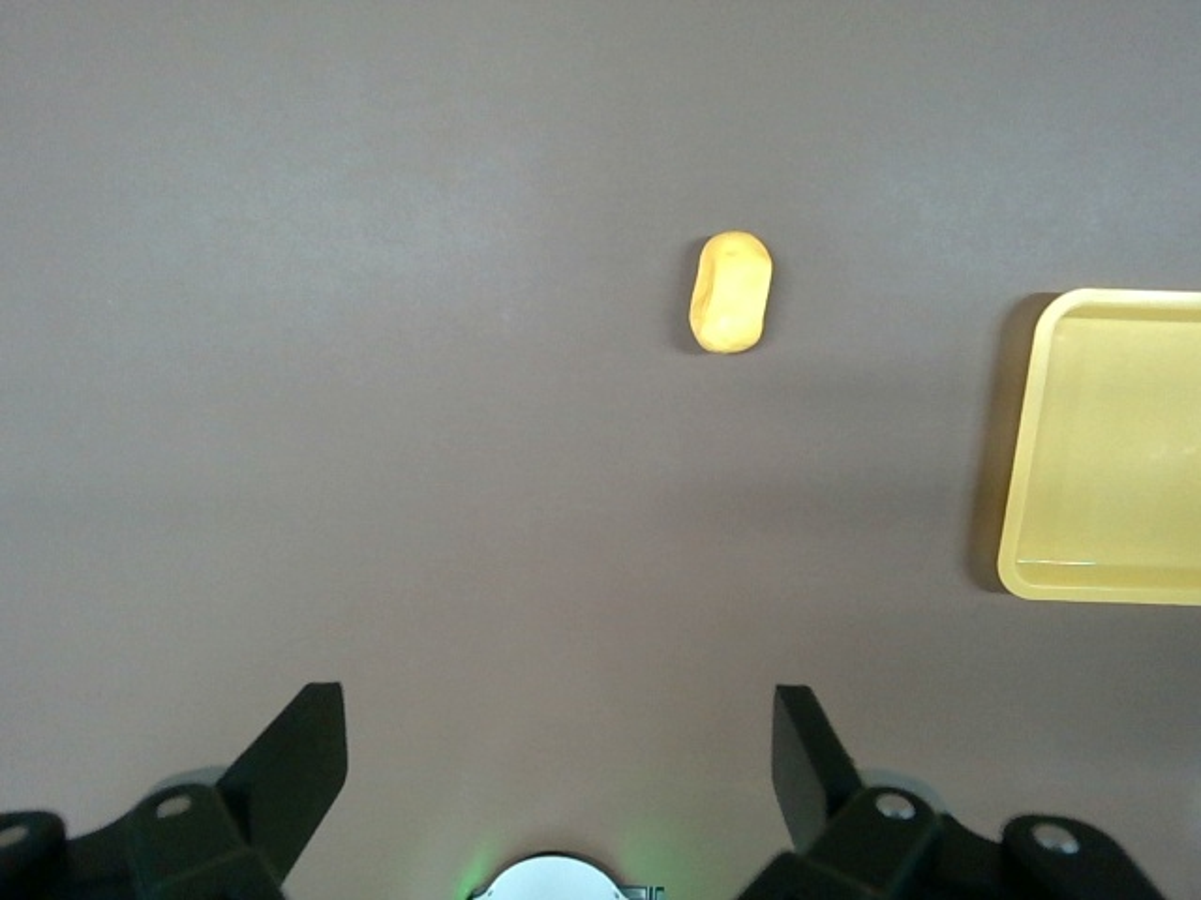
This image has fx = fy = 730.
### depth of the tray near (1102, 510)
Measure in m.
0.612

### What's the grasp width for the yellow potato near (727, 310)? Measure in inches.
2.1

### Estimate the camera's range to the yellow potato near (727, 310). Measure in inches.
21.4

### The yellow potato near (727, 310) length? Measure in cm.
8.8

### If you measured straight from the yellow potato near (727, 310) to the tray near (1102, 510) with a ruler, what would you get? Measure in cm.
37.2

